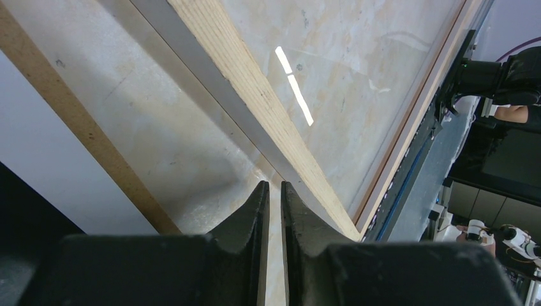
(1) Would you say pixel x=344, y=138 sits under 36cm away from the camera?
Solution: Yep.
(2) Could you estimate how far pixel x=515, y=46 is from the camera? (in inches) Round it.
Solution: ~28in.
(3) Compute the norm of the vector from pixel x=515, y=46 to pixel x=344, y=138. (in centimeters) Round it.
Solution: ~79cm.
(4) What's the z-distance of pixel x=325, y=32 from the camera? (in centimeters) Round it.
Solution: ~17cm.
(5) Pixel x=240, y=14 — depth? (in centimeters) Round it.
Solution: ~12cm.
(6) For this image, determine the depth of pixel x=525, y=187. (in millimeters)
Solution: ~2826mm.
